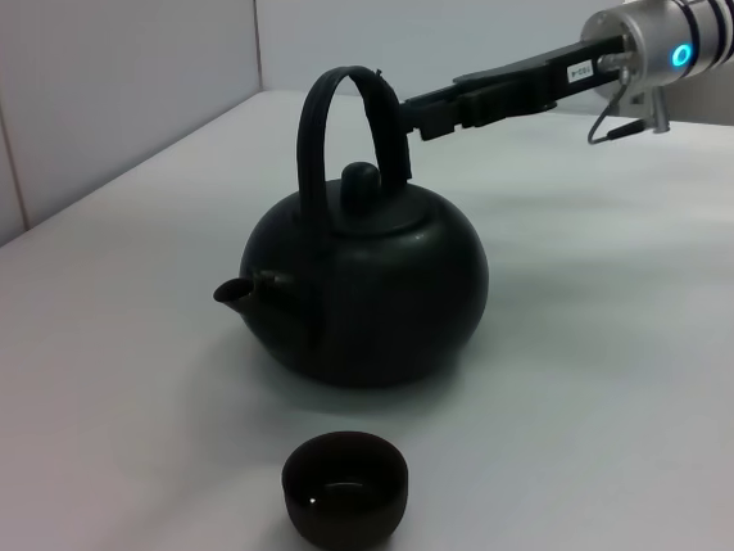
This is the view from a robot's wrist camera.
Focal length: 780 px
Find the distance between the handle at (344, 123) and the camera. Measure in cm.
Depth: 80.9 cm.

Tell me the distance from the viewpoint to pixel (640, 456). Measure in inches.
That's 14.3 in.

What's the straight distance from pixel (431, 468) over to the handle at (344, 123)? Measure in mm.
They're about 514 mm apart.

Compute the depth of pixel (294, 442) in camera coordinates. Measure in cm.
It's roughly 37.7 cm from the lens.

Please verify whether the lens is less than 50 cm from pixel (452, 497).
yes

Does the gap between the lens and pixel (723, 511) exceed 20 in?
no

